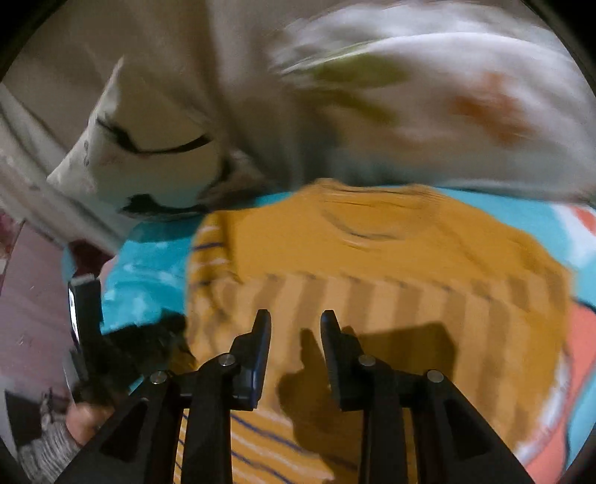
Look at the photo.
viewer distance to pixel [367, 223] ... 22.7 centimetres.
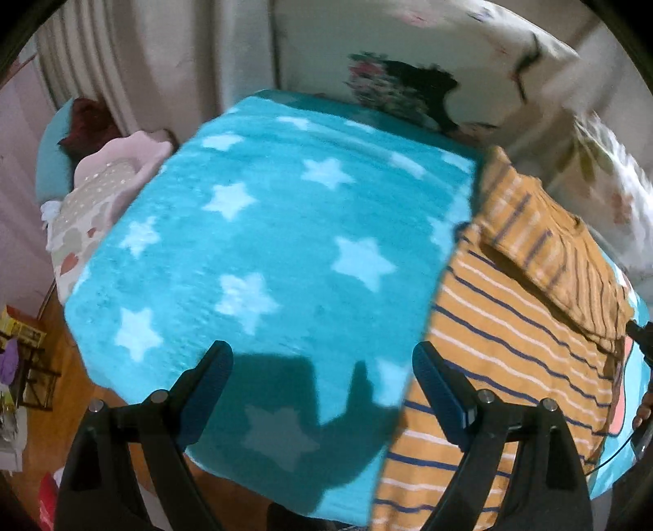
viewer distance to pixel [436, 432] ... 15.0 centimetres.
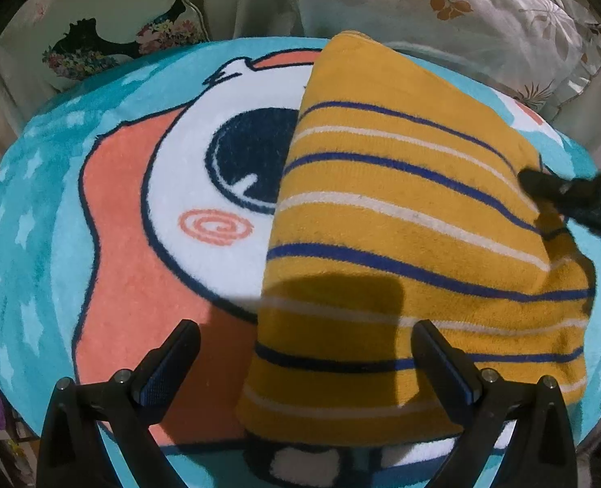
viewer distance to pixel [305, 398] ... 8.1 centimetres.
